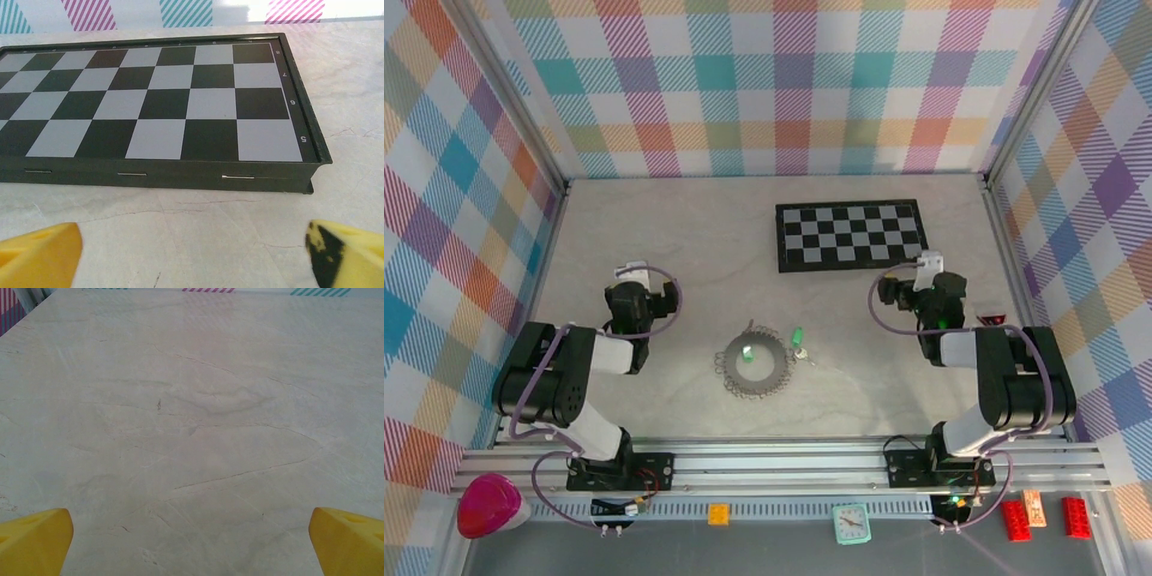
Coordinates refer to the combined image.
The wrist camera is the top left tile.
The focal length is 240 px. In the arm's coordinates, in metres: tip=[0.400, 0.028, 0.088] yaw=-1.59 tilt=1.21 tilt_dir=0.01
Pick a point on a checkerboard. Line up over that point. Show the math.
Checkerboard: pixel (150, 102)
Spot straight below the gripper: (201, 281)
Error right in the image ≈ -0.040 m
Error up in the image ≈ 0.131 m
Image right, in the arm's axes = (cos(yaw), sin(yaw)) = (cos(-1.59), sin(-1.59)) = (-0.019, -1.000)
Image up, in the arm's axes = (-sin(yaw), cos(yaw)) = (1.000, -0.019)
Move = error right × image right + error up × image up = -0.040 × (-0.019, -1.000) + 0.131 × (1.000, -0.019) = (0.132, 0.038) m
Goal = tip + move = (0.400, 0.028) + (0.132, 0.038) = (0.532, 0.066) m
Distance to move = √(0.132² + 0.038²) = 0.137 m
Already lined up (within 0.02 m)? 0.137 ≥ 0.02, so no
